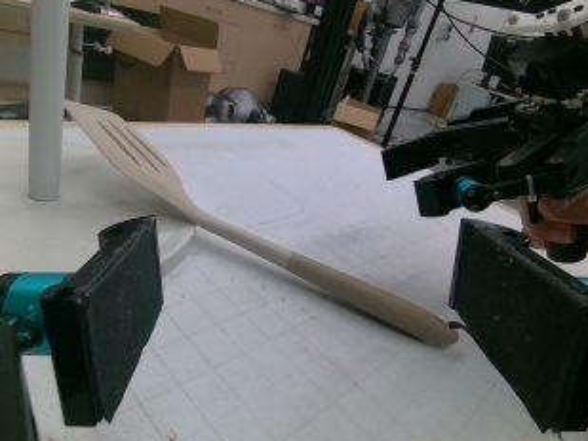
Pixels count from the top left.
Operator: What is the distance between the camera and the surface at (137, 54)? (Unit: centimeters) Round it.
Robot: 213 centimeters
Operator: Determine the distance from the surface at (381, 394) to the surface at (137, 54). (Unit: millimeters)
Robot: 2311 millimeters
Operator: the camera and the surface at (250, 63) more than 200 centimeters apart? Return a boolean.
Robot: true
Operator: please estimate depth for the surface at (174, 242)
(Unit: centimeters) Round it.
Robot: 27 centimeters
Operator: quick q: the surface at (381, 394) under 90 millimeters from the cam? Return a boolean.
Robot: false
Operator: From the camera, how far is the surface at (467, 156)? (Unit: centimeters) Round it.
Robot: 30 centimeters
